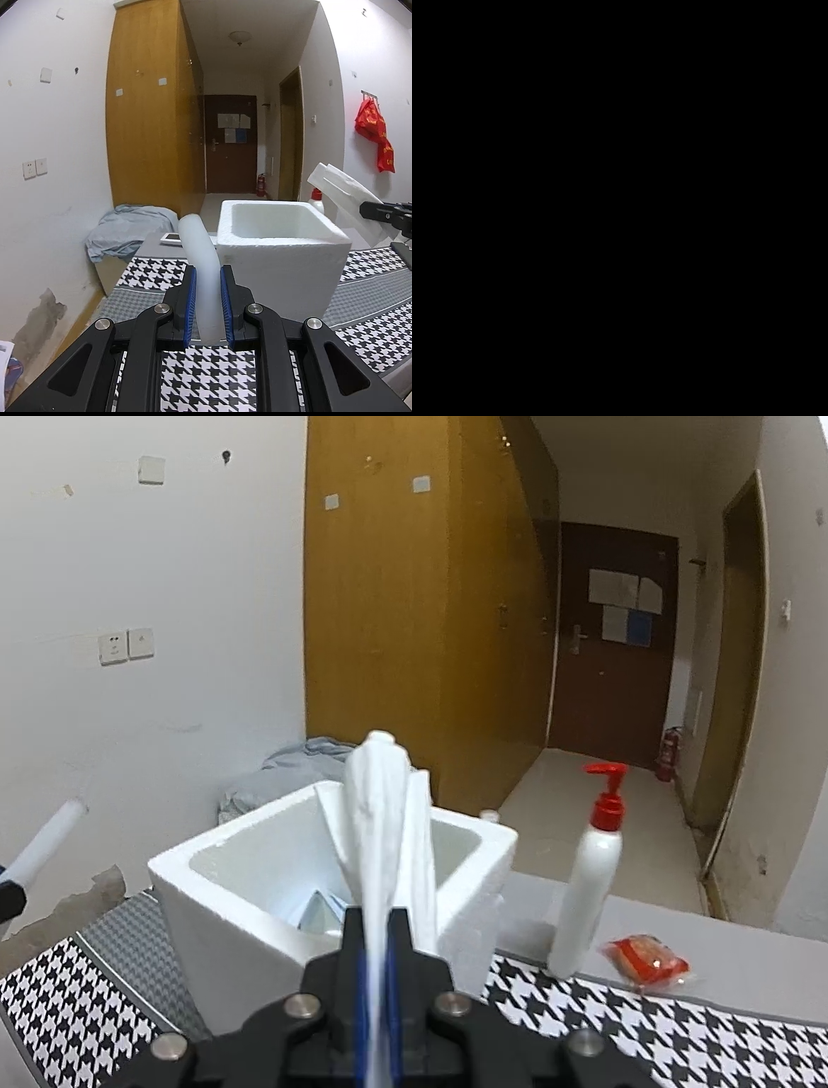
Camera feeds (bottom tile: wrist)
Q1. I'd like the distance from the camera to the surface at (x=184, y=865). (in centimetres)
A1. 22.3 cm

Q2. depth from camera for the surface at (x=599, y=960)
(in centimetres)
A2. 37.3 cm

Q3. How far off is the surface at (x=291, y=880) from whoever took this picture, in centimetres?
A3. 31.7 cm

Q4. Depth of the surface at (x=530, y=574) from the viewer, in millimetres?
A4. 2436 mm

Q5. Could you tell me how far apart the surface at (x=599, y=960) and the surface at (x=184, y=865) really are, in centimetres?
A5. 38.6 cm

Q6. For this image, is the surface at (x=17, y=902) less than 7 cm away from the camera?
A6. Nope

